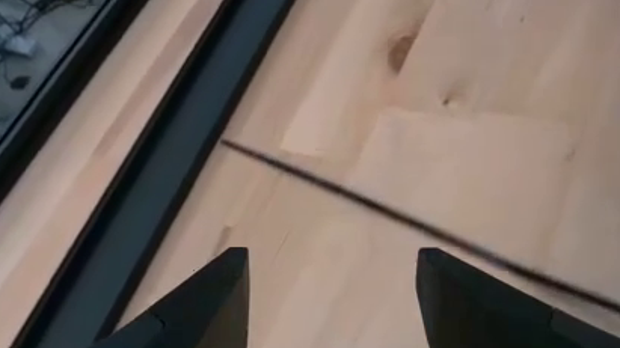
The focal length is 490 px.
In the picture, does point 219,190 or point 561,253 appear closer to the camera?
point 561,253

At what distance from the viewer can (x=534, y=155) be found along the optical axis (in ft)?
0.665

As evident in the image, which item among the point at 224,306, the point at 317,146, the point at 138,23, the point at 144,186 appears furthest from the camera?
the point at 138,23

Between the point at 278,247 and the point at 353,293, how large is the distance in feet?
0.143

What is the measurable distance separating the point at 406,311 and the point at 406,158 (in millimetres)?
70

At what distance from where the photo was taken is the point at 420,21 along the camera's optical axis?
264 mm

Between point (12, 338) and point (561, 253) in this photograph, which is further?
point (12, 338)

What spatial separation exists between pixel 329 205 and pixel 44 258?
0.581ft

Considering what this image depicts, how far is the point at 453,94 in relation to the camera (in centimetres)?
23.3

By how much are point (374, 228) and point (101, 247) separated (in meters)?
0.153

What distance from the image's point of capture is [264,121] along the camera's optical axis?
271 mm

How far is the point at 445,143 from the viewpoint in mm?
221

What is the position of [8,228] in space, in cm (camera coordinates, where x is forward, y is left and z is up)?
(30.7, 19.5, -3.5)

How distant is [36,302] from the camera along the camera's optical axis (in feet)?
0.867

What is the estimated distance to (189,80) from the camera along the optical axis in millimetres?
312

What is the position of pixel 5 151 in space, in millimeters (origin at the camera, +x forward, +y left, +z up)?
(326, 209, 15)

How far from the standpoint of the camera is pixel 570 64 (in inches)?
8.56
